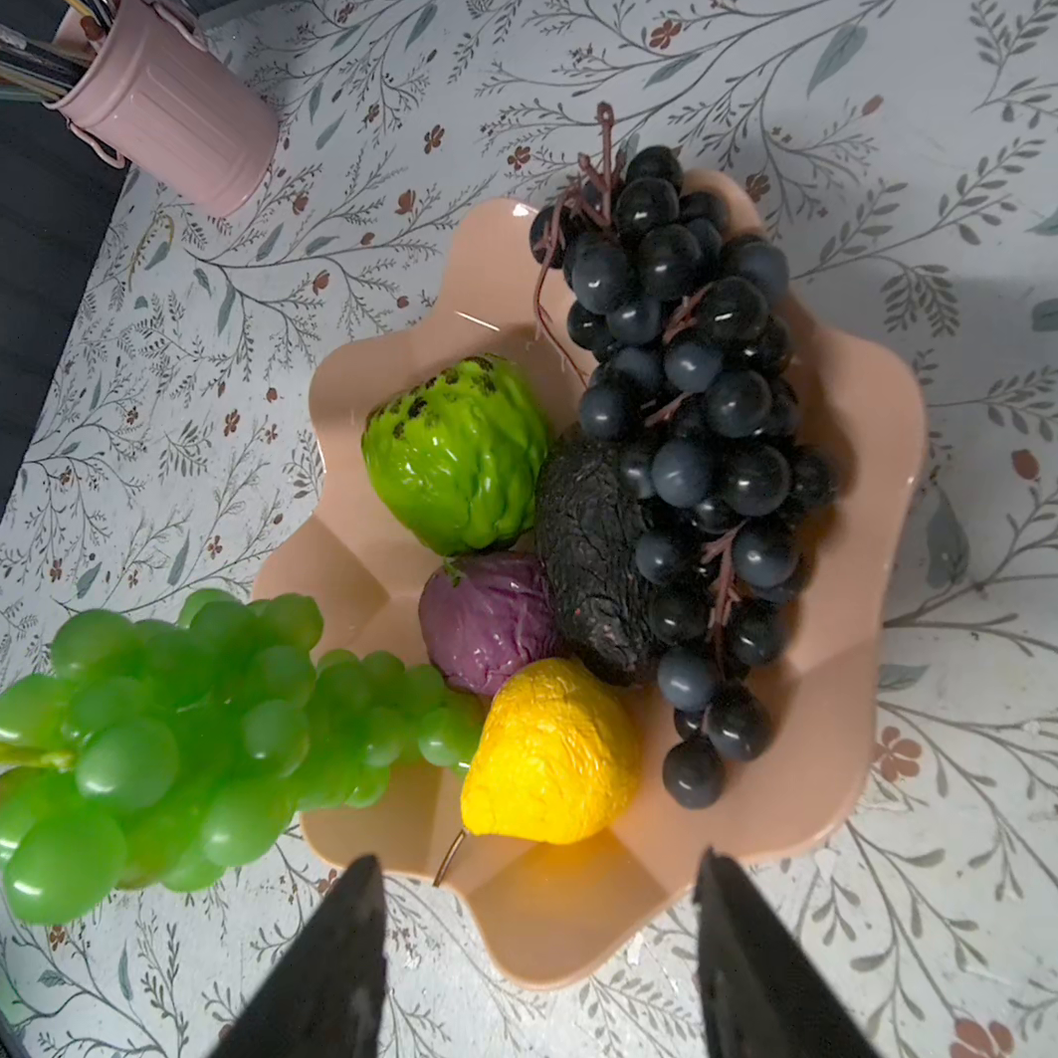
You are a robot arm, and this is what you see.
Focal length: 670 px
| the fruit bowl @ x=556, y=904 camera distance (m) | 0.20 |
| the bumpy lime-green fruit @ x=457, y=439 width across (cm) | 7 |
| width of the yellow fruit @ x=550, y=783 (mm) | 50 |
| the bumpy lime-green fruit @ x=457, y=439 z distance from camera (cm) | 24 |
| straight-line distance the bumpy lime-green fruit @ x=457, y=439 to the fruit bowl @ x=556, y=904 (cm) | 14 |
